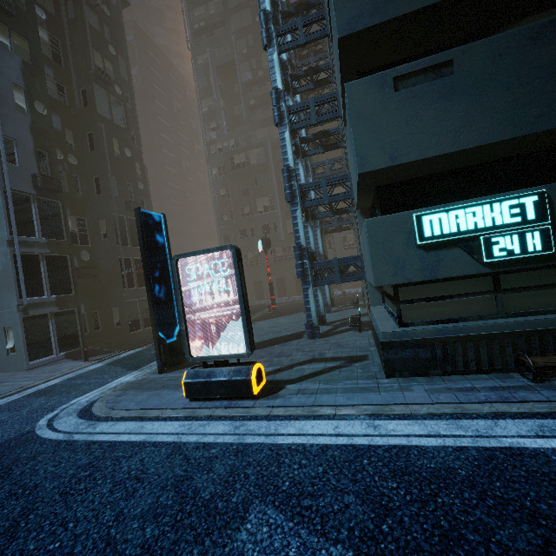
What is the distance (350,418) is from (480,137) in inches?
232

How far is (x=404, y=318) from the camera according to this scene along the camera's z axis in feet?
20.6

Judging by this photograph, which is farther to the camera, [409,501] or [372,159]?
[372,159]

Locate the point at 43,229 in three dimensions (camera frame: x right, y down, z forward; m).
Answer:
(-12.22, -2.51, 14.46)

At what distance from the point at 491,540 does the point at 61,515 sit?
478cm

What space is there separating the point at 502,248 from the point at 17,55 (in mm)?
22938

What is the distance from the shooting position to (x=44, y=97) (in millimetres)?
15406

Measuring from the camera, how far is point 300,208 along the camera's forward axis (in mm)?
10500

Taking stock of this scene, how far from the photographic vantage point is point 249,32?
3491 cm

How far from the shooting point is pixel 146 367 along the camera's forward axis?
34.0ft

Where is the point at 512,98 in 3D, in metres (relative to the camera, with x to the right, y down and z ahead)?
(4.48, -3.42, 5.30)

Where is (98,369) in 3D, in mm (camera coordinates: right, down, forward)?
(-7154, 3655, 11086)

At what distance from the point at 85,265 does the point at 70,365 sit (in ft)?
25.8

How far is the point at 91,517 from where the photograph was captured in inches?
134

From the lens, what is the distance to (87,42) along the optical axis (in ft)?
61.5

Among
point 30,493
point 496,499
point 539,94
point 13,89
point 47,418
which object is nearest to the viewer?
point 496,499

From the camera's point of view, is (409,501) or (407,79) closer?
(409,501)

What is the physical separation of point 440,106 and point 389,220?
7.97ft

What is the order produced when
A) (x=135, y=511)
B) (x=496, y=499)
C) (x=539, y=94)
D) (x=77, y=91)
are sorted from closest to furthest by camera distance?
(x=496, y=499)
(x=135, y=511)
(x=539, y=94)
(x=77, y=91)

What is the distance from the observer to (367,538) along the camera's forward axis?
2631 millimetres

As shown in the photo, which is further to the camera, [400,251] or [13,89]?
[13,89]

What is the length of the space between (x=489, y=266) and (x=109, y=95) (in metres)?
25.2

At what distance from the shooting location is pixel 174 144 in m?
55.3
